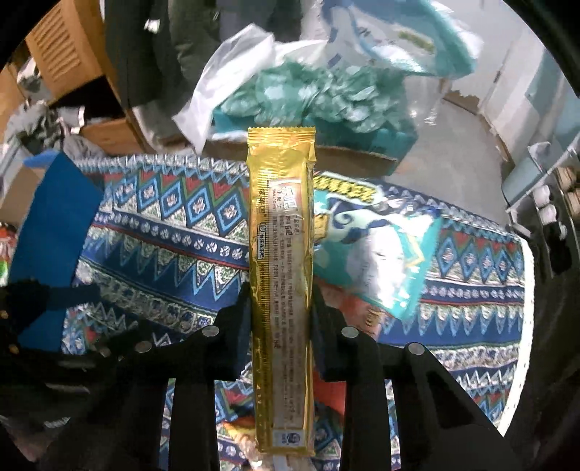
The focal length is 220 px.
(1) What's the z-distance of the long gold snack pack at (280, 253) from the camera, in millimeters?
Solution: 103 mm, roughly.
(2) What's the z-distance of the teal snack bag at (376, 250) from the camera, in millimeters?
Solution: 159 mm, roughly.
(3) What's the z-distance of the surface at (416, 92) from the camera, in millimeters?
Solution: 216 mm, roughly.
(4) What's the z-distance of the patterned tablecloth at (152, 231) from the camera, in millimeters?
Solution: 218 mm, roughly.
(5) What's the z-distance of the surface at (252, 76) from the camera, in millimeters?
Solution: 296 mm, roughly.
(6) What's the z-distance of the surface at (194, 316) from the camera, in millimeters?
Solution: 195 mm, roughly.
